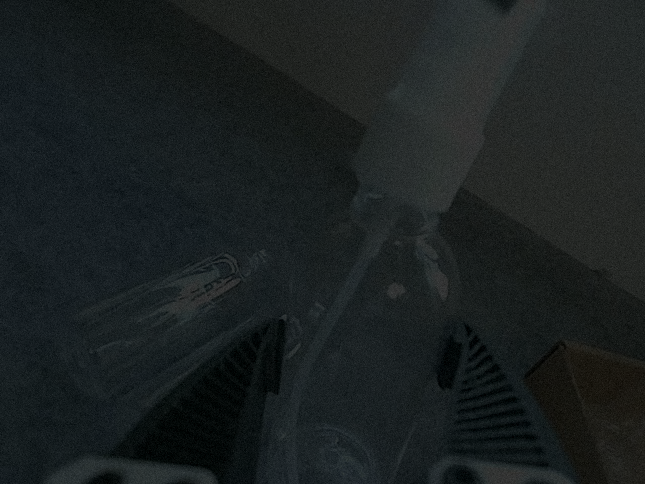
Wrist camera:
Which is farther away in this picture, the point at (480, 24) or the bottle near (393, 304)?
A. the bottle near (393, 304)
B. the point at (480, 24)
A

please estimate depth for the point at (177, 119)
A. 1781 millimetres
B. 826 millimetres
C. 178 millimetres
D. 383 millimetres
D

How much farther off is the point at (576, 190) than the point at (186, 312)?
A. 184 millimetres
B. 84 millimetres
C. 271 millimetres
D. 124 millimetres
A

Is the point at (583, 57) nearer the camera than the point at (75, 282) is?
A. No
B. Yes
A

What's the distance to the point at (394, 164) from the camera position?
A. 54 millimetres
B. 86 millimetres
B

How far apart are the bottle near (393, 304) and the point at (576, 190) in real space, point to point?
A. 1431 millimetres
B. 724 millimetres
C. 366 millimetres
C

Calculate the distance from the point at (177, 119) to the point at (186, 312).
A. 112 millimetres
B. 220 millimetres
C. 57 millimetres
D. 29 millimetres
B

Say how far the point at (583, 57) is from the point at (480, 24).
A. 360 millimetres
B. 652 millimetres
A

